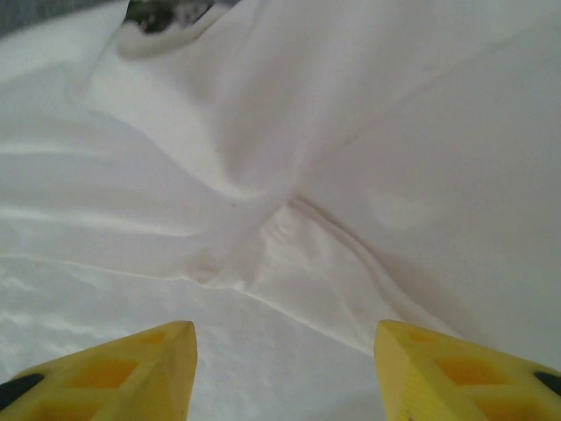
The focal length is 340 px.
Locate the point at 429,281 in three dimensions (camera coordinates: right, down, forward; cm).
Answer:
(6.5, 3.3, 15.3)

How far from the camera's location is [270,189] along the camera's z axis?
0.566 ft

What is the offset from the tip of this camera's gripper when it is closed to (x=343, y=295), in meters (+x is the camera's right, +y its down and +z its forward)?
(0.029, 0.008, 0.076)

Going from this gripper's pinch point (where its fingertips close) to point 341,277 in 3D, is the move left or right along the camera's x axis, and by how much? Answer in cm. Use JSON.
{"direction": "right", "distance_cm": 2.8}

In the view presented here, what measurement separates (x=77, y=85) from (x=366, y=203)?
185 mm

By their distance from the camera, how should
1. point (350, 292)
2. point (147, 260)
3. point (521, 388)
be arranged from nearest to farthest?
point (521, 388) → point (350, 292) → point (147, 260)

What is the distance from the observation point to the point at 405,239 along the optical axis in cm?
15.3

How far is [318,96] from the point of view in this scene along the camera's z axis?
155mm

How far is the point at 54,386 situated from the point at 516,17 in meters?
0.173

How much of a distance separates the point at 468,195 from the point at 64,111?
23.4cm

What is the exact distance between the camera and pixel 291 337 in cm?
18.5

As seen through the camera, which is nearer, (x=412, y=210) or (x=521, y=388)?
(x=521, y=388)

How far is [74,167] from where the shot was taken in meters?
0.221

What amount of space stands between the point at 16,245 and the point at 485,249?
1.025 ft

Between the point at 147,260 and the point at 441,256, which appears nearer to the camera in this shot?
the point at 441,256

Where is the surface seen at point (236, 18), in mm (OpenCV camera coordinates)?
(-23, -89, 160)

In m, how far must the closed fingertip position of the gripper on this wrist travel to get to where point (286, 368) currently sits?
0.111

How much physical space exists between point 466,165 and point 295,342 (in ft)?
0.400

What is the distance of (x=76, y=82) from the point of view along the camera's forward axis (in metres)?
0.206

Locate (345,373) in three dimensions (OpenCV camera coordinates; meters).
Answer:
(0.032, 0.086, 0.177)

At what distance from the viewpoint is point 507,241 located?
0.454 ft

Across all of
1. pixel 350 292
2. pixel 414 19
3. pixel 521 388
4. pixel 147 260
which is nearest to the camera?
pixel 521 388

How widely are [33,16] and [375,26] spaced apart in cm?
20.7

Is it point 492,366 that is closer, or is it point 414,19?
point 492,366

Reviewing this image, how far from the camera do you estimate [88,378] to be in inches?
2.73

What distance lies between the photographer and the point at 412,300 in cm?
15.7

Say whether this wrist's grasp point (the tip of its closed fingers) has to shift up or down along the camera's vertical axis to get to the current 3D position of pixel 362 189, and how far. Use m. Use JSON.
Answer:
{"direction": "up", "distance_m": 0.043}
